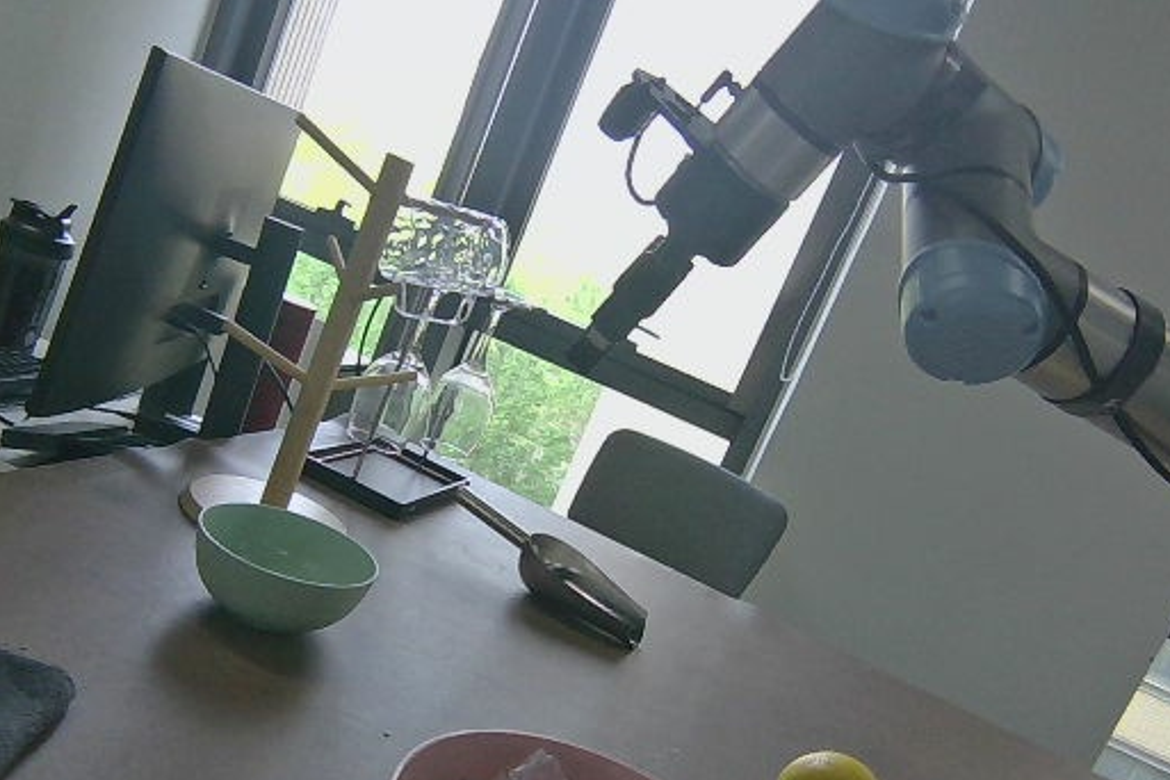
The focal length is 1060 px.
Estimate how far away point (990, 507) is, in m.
2.239
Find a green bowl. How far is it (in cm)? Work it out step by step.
Location: (261, 573)
Edges: (197, 542), (358, 600)
Size in pixels = √((358 − 197)² + (600 − 542)²) = 171 px
Real size ≈ 11.6 cm
Distance = focal length × real size / size in pixels = 1060 × 11.6 / 171 = 71.9 cm
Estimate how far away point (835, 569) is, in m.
2.334
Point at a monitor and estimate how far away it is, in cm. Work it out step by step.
Location: (206, 147)
Edges: (116, 400), (229, 80)
Size in pixels = √((229 − 116)² + (400 − 80)²) = 339 px
Real size ≈ 31.9 cm
Distance = focal length × real size / size in pixels = 1060 × 31.9 / 339 = 99.7 cm
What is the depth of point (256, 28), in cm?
288.1
